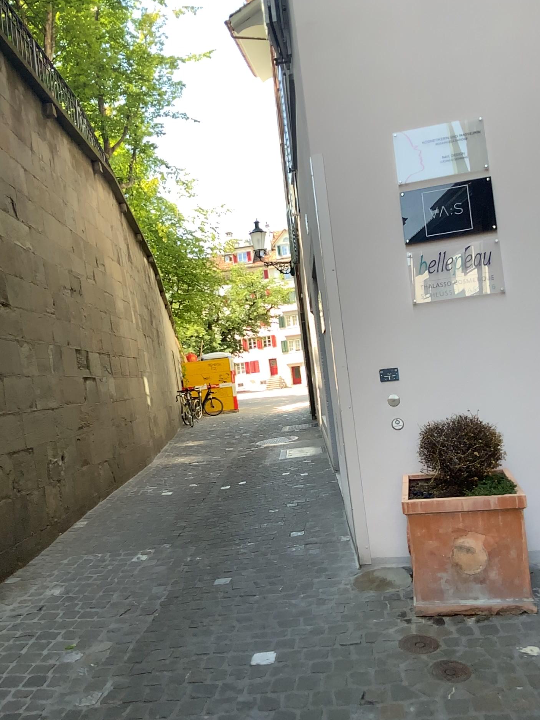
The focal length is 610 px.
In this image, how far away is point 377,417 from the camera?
3.60m

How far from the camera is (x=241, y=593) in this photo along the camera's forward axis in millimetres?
3471

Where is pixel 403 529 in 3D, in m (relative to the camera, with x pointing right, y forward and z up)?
(0.76, 3.50, -0.97)

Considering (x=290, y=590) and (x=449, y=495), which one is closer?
(x=449, y=495)

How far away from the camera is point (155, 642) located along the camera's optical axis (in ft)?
9.89

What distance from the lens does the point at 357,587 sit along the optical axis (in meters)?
3.32

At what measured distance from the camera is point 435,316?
3.53 meters

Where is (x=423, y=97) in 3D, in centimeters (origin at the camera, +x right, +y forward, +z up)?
(89, 355, 153)

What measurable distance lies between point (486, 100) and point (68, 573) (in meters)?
4.04

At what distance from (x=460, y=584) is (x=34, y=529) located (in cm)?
334

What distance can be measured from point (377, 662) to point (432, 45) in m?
3.28

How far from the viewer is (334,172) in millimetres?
3666

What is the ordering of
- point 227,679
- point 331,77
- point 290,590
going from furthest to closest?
point 331,77, point 290,590, point 227,679

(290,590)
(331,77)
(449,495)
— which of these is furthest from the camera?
(331,77)

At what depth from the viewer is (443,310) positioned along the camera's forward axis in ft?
11.5

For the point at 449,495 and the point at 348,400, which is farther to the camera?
the point at 348,400

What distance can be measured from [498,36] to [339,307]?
5.80 ft

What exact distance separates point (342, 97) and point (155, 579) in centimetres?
321

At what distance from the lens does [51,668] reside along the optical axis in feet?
9.52

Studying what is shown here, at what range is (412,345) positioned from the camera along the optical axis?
356 centimetres

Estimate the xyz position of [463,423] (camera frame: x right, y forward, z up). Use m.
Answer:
(0.96, 3.04, -0.31)

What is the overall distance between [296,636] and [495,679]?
0.92 meters
